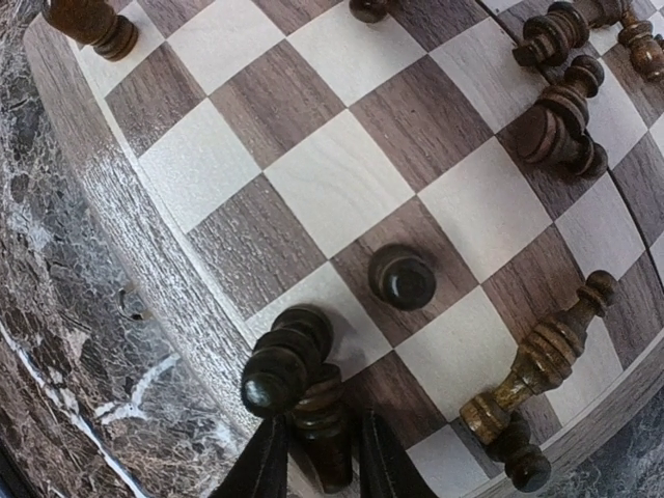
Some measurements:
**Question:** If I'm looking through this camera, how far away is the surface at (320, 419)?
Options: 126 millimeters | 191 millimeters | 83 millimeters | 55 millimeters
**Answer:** 83 millimeters

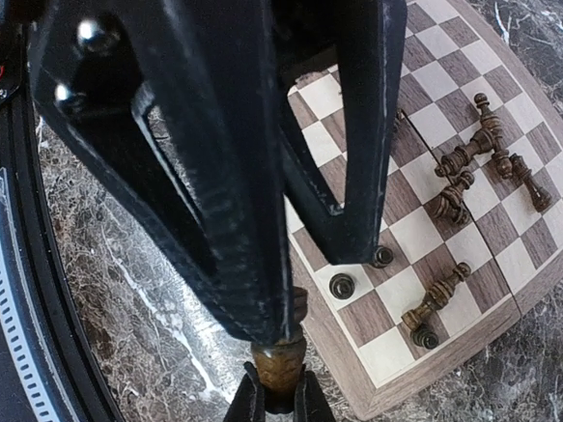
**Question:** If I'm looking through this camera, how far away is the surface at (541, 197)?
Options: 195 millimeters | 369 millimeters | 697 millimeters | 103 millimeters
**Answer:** 195 millimeters

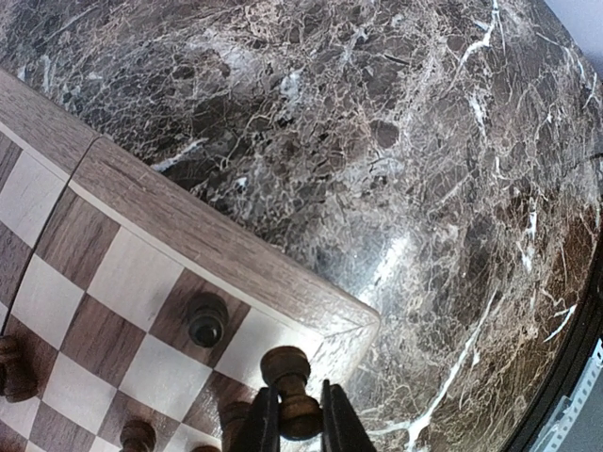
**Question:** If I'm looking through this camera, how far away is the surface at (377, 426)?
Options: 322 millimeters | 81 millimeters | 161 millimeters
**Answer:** 161 millimeters

